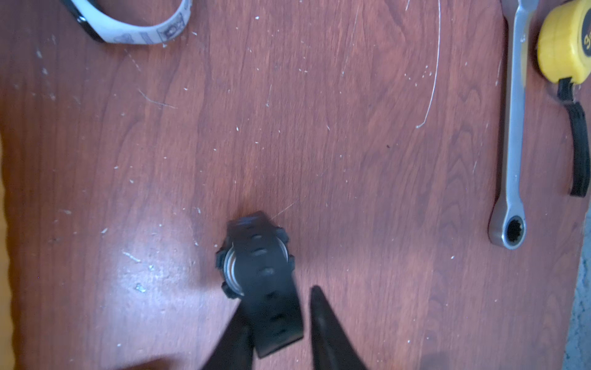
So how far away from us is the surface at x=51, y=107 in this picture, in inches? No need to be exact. 4 in.
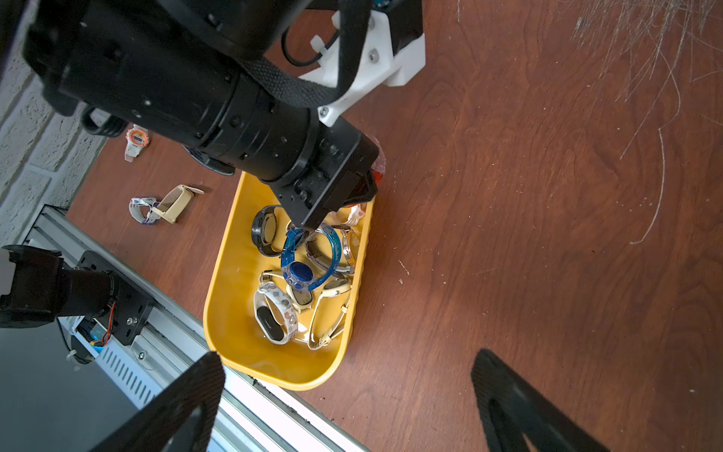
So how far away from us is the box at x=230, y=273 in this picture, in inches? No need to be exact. 12 in.
